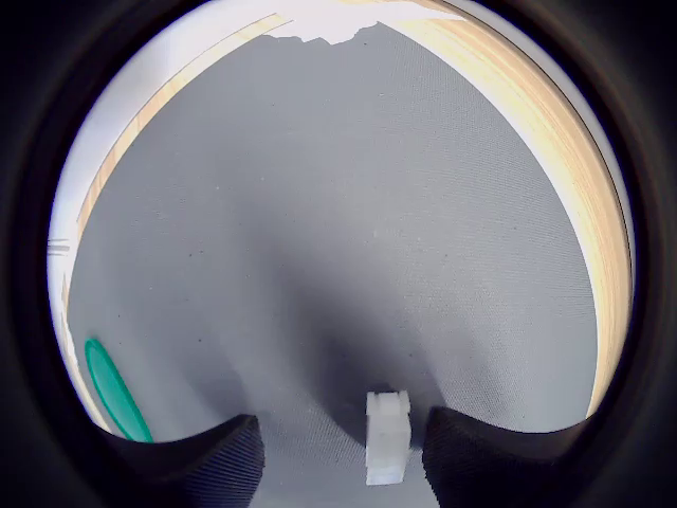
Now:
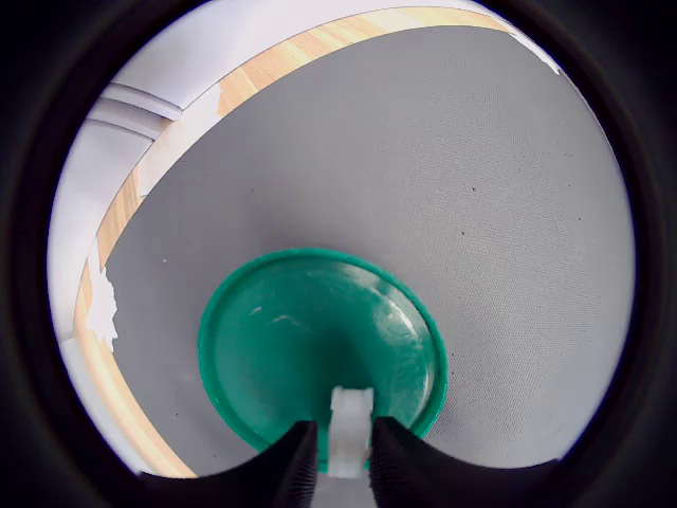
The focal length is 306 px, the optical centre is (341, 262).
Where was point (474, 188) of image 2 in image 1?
[119, 315]
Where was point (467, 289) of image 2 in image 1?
[130, 375]
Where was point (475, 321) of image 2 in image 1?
[139, 394]
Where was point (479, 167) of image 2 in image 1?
[120, 300]
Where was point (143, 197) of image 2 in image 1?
[68, 291]
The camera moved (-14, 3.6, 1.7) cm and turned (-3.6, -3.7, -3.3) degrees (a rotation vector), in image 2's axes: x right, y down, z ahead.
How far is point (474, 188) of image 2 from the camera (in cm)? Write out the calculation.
Same point in image 1: (119, 315)
Lens distortion: too large to triangulate
Depth by eye ≈ 8.3 cm
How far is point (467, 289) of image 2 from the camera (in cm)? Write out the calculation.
Same point in image 1: (130, 375)
Lens distortion: too large to triangulate
Depth by eye ≈ 8.4 cm
